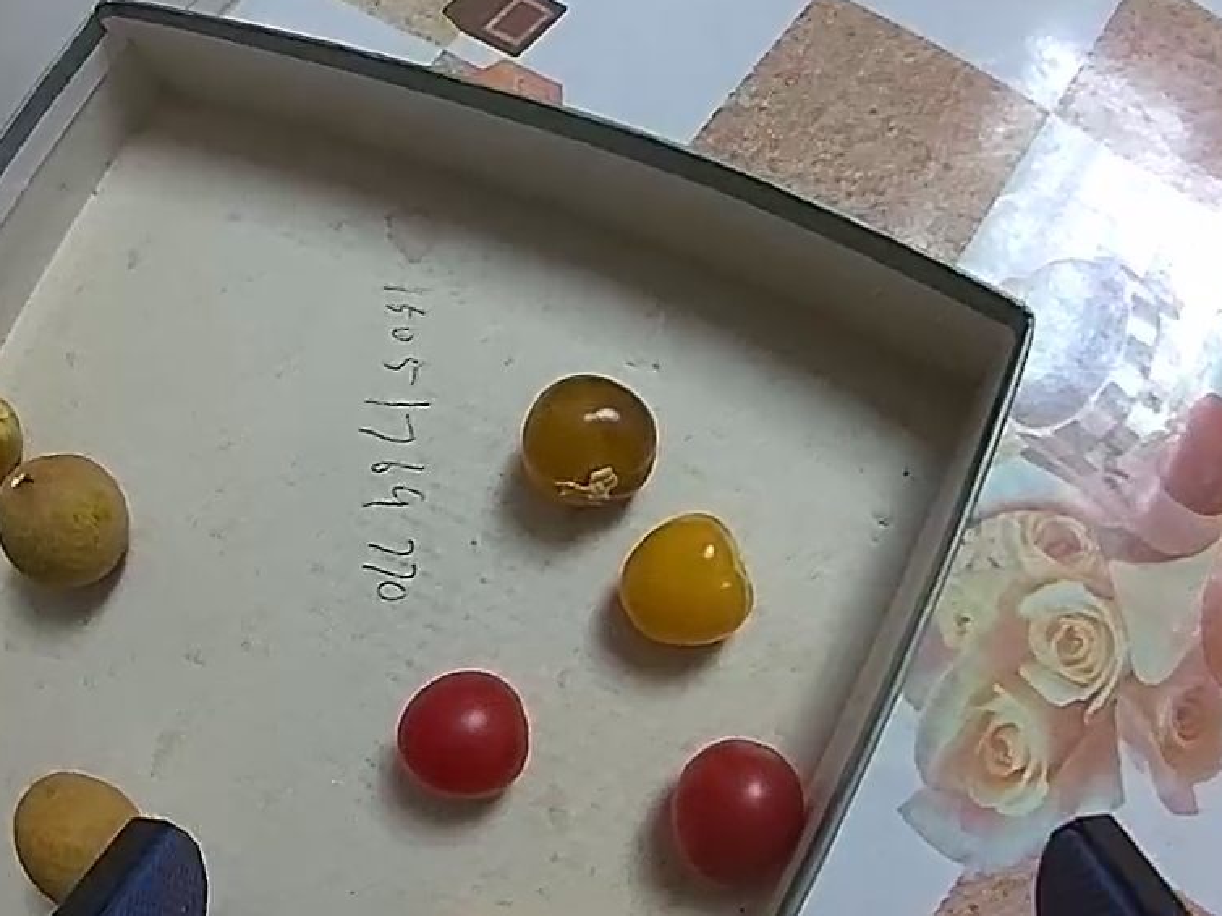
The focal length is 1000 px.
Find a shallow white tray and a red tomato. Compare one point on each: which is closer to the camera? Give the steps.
Shallow white tray: at (206, 254), depth ≈ 19.8 cm
Red tomato: at (466, 722), depth ≈ 15.6 cm
Depths: 15.6 < 19.8
Answer: red tomato
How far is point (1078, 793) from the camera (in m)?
0.165
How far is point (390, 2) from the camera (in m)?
0.214
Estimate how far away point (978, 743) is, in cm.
17.0
